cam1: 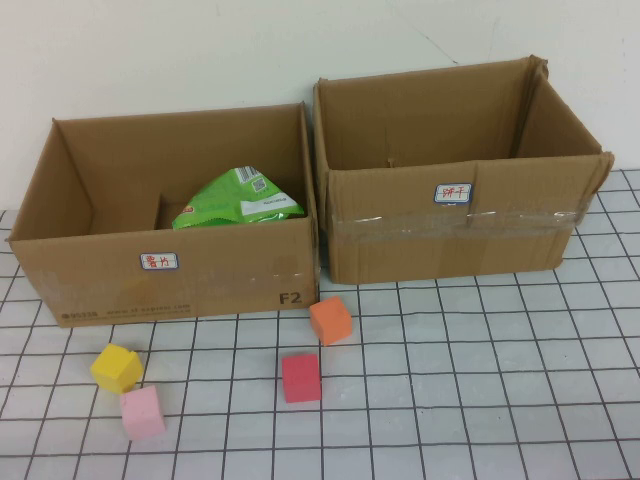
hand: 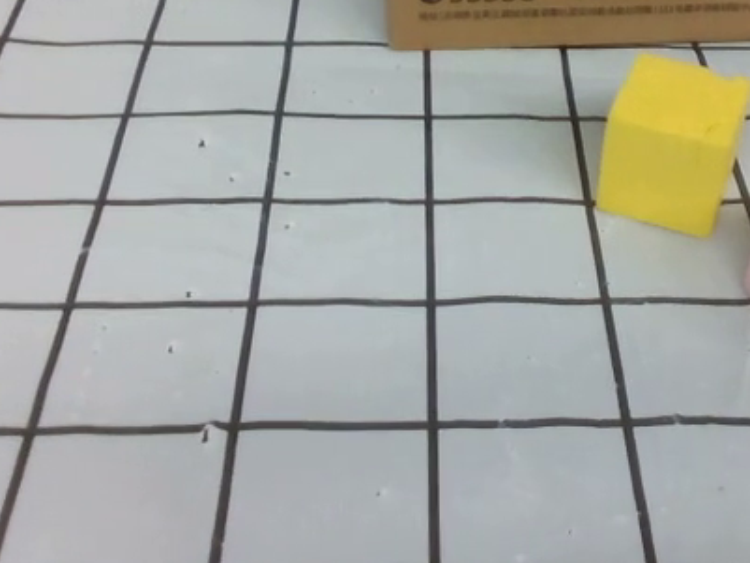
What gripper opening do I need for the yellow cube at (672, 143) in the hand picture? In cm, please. 3.5 cm.
